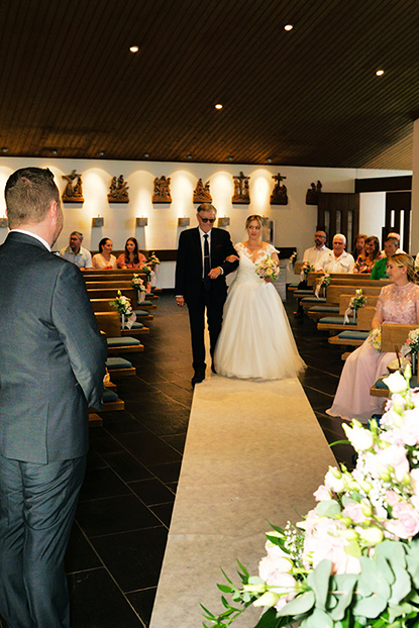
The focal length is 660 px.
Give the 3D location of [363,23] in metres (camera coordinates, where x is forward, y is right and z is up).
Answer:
(10.66, 2.48, 4.67)

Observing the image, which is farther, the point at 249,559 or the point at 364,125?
the point at 364,125

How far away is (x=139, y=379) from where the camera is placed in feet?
22.4

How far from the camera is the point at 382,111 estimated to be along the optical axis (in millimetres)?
14301

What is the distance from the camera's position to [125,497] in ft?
12.3

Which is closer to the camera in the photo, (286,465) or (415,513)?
(415,513)

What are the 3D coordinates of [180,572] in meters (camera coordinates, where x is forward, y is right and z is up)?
(2.89, -0.13, -1.14)

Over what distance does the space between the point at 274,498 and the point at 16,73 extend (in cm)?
975

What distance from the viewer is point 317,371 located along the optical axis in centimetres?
714

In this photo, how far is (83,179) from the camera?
15585 mm

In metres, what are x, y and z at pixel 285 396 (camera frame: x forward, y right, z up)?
(5.98, 0.69, -0.75)

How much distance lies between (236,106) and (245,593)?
13.5 m

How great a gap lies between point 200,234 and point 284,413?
2.14m

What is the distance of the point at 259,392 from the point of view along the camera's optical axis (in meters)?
6.11

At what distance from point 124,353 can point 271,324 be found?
2100 mm

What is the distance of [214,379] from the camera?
675cm

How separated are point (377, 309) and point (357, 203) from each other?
495 inches

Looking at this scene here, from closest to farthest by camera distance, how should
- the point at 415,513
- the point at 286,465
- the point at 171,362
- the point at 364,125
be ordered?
the point at 415,513 → the point at 286,465 → the point at 171,362 → the point at 364,125

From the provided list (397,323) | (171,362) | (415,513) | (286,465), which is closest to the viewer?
(415,513)

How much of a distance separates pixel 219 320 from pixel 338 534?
19.4 ft

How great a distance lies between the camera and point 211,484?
12.8ft

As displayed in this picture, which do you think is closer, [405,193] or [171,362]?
[171,362]

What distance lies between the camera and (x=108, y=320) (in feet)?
21.0
